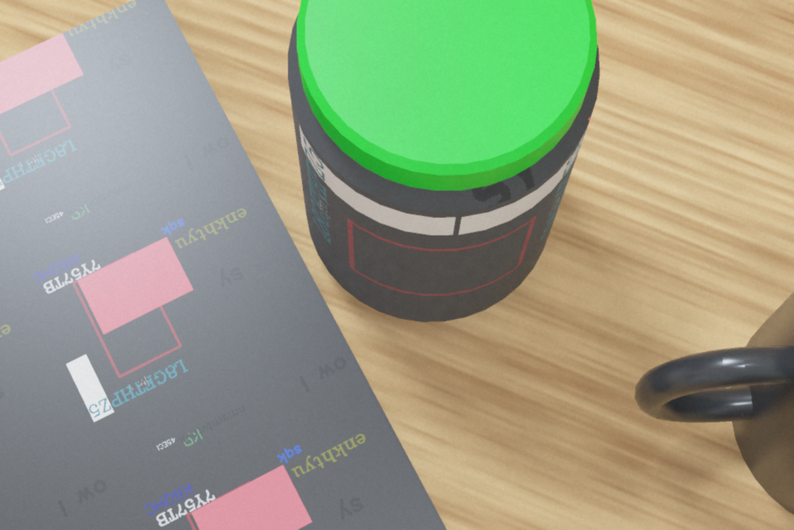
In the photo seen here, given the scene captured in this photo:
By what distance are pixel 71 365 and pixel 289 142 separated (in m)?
0.098

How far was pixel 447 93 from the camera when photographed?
366 millimetres

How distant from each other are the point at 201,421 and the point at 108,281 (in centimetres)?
5.1

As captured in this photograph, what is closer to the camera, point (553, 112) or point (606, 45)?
point (553, 112)

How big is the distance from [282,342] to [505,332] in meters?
0.069

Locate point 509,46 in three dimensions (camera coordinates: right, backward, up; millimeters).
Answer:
(26, -370, 50)

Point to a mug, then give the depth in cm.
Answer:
[741, 406], 45.7 cm

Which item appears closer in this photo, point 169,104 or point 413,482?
point 413,482

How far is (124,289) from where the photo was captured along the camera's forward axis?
480 millimetres

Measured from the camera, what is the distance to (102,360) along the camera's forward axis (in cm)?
47.4

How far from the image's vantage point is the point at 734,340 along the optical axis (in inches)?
19.28

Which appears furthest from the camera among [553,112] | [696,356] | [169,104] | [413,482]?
[169,104]

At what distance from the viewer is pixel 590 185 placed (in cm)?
50.3

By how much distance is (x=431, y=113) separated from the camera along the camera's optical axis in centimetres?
36.5

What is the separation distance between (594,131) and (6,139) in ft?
0.602

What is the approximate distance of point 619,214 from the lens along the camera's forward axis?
1.642 feet

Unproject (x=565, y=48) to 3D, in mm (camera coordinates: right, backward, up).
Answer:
(39, -370, 50)

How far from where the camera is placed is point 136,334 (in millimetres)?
476
